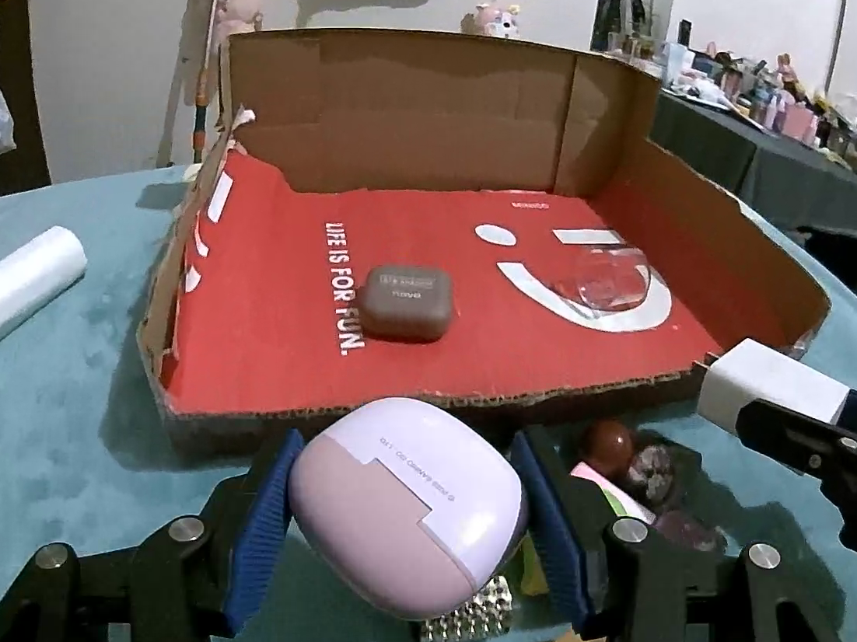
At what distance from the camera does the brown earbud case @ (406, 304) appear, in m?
Roughly 0.244m.
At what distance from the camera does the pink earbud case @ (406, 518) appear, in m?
Roughly 0.086m.
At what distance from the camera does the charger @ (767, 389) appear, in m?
Roughly 0.140m.
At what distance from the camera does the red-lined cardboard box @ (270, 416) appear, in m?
Roughly 0.159m.
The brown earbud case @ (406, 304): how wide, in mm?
Roughly 49mm.
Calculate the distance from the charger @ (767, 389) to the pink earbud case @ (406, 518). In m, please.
Roughly 0.146m.
